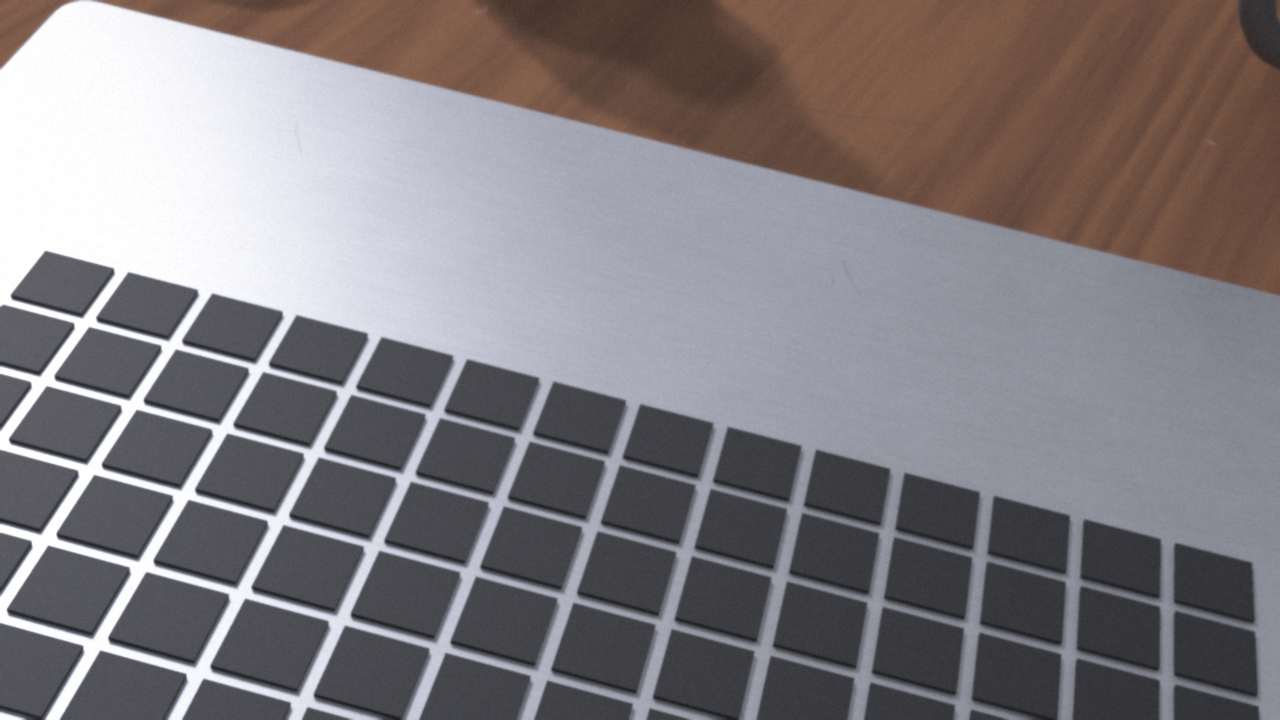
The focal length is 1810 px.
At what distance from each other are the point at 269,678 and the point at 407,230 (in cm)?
13.0

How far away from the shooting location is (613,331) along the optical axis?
398mm

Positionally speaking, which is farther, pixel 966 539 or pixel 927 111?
pixel 927 111

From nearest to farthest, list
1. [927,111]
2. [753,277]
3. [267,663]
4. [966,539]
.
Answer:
[267,663], [966,539], [753,277], [927,111]

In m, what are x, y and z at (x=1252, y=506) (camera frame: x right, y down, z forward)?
(0.130, 0.031, 0.385)

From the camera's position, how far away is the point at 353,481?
35.3cm

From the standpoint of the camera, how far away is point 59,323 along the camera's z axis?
0.37 meters

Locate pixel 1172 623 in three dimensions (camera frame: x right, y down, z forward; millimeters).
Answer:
(105, 52, 357)

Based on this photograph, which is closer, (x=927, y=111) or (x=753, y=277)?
(x=753, y=277)

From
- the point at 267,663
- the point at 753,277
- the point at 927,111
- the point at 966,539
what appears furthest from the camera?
the point at 927,111

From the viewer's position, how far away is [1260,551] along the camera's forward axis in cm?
37.5

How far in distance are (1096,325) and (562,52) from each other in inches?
6.60

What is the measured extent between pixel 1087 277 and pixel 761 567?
5.25 inches

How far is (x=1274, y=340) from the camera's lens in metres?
0.43

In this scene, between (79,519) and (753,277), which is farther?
(753,277)

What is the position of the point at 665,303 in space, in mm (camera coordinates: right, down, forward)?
(6, -13, 407)

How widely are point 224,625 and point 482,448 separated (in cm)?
6.6

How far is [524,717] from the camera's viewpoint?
31.9 centimetres

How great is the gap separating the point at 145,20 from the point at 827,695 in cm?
25.4

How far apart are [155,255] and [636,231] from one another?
109mm

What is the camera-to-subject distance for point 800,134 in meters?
0.48

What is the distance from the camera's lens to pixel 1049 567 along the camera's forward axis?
362 millimetres

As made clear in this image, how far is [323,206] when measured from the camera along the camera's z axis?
0.42m
